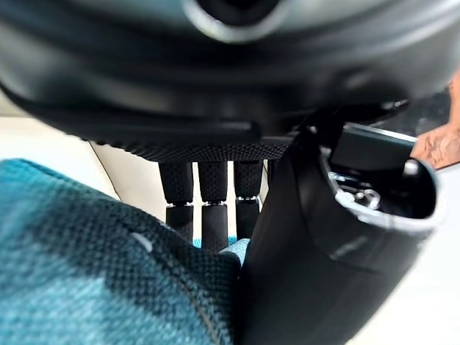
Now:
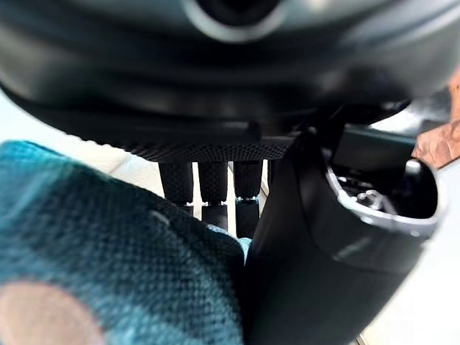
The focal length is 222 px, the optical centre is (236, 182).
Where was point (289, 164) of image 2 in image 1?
on the gripper
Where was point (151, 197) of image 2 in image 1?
on the gripper
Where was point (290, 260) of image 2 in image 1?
on the gripper
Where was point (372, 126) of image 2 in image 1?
moved
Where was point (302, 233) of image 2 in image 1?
on the gripper
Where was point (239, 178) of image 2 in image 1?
on the gripper
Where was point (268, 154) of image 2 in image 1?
on the gripper
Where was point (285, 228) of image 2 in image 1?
on the gripper
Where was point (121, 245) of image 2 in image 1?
on the gripper
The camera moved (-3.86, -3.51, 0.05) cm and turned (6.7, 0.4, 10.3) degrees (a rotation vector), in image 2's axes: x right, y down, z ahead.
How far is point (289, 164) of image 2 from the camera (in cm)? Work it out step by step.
In image 1: it moves with the camera, so can't triangulate
Estimated depth ≈ 6.2 cm
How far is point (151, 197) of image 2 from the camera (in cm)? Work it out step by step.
In image 1: it moves with the camera, so can't triangulate
Estimated depth ≈ 7.5 cm
